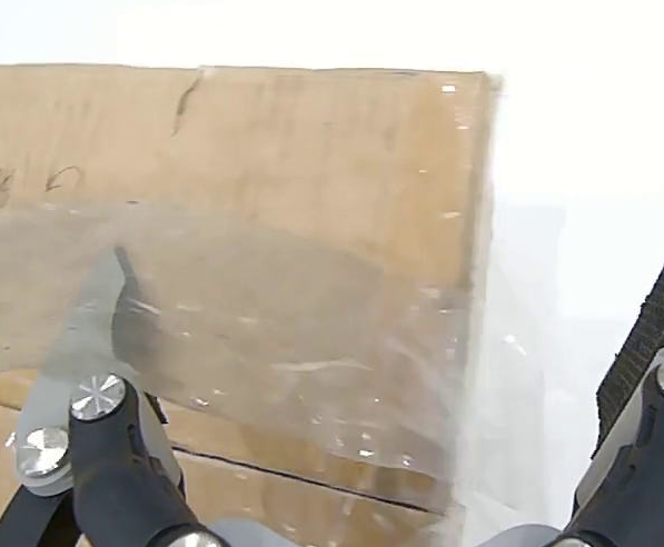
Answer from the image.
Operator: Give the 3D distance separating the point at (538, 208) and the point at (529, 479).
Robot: Around 14.4 cm
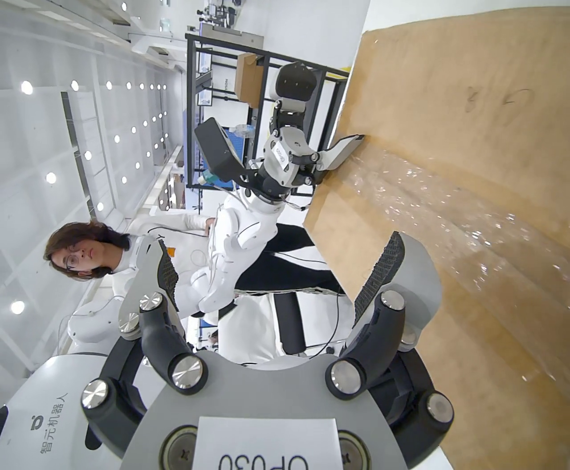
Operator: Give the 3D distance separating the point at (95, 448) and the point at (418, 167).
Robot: Around 51.6 cm
